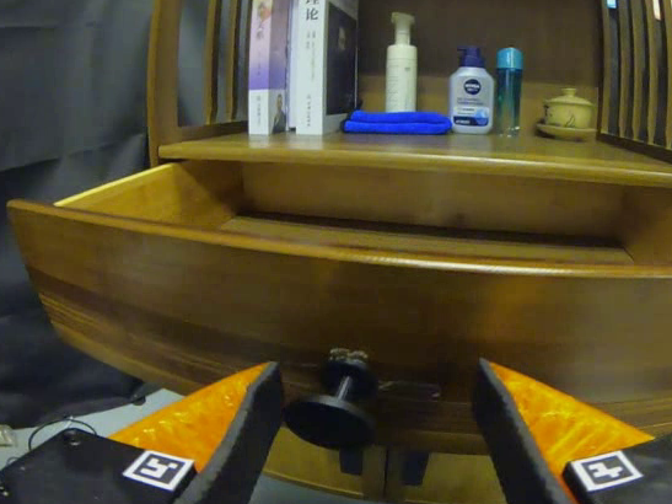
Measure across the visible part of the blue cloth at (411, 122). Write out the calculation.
True size: about 13.3 cm
Opposite edges: (345, 121), (450, 123)
Apparent size = sqrt((450 - 345)^2 + (123 - 121)^2) = 105 px
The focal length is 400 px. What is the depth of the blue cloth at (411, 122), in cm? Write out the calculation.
Distance = focal length * true size / apparent size = 400 * 13.3 / 105 = 50.7 cm
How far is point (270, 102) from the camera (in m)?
0.477
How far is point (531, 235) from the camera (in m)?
0.464
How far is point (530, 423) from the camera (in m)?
0.097
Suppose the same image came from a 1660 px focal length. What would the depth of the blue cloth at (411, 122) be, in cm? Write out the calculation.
Distance = focal length * true size / apparent size = 1660 * 13.3 / 105 = 210.3 cm
